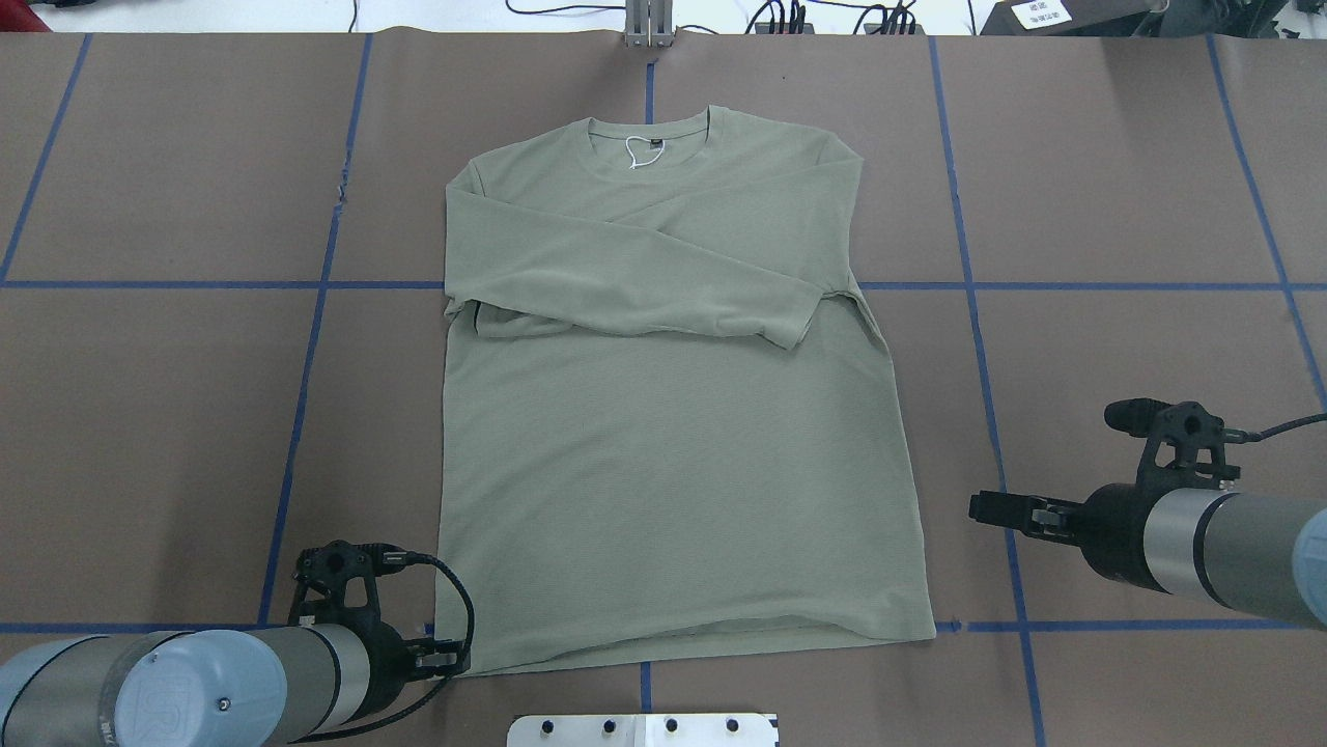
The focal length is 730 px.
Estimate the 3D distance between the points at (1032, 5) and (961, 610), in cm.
92.5
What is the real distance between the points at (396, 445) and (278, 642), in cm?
37.6
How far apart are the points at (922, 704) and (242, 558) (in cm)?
72.9
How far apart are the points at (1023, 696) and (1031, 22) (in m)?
0.953
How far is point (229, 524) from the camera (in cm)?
79.0
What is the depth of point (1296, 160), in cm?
97.8
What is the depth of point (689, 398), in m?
0.848
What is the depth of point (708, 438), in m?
0.828
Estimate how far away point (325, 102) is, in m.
0.989
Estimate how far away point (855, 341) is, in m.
0.873
